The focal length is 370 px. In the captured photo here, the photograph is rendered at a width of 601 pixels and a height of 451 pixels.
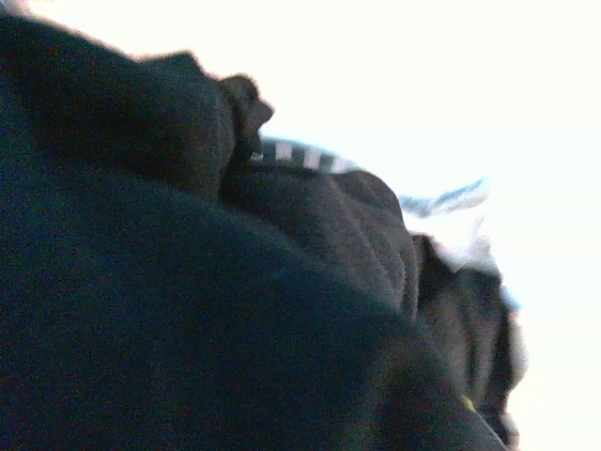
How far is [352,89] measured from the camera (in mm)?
286

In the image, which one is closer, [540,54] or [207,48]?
[207,48]

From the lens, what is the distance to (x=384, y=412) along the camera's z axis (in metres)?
0.058

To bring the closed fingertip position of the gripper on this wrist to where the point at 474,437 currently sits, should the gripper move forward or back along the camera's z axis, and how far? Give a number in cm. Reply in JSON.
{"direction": "back", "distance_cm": 3.9}

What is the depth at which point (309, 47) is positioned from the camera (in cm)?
29.2

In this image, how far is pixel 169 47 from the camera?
272 mm

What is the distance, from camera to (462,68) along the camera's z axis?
1.019 ft

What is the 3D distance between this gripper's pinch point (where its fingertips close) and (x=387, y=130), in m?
0.226

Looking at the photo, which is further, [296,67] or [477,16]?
[477,16]

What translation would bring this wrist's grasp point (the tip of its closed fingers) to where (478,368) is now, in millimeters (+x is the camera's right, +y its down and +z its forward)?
(115, 59, 143)

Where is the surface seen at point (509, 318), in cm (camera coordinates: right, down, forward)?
(14.7, 6.5, 25.5)

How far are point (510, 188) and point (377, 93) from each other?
127 millimetres

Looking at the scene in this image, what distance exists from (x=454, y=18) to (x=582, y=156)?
16.4 cm

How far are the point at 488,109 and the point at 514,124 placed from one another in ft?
0.081

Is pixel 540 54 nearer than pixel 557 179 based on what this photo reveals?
No

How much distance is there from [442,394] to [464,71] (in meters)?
0.317

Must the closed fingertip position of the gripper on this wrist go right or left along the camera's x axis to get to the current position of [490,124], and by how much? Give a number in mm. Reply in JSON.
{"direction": "right", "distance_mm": 155}

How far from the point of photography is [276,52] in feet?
0.936

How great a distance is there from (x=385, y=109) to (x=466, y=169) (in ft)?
0.256

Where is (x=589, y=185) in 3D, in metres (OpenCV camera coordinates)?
(0.236, -0.032, 0.296)

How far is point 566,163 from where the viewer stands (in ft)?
0.979

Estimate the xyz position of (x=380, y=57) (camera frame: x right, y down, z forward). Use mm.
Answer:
(66, -138, 300)

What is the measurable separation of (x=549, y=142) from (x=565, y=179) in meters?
0.034

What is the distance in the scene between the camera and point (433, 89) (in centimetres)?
29.9

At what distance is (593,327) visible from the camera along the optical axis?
0.854ft
